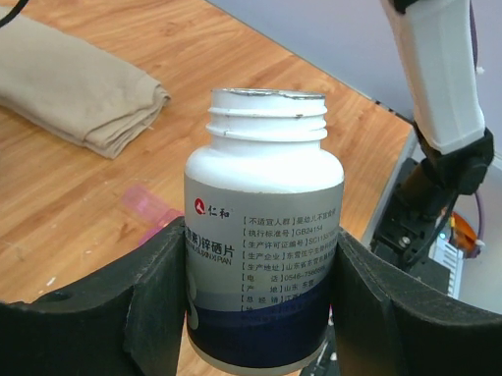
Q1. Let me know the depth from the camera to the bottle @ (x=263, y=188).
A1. 0.099 metres

